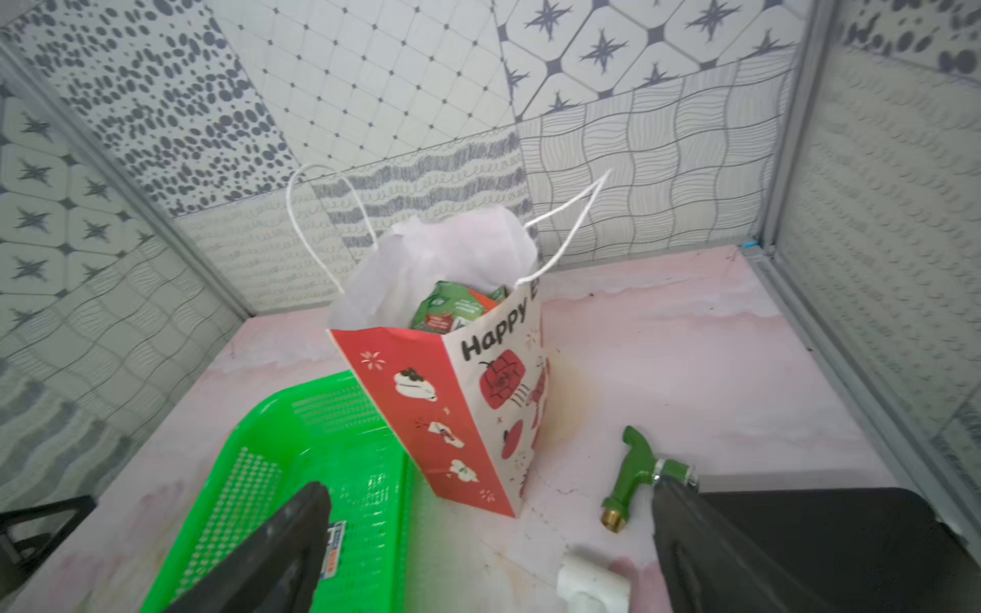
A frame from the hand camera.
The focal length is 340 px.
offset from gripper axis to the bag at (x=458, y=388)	Left by 23 millimetres and down by 86 millimetres.
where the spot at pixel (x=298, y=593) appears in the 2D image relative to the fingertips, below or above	Below.
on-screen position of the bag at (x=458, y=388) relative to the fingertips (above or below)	Above.
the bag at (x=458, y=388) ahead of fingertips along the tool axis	144 millimetres.
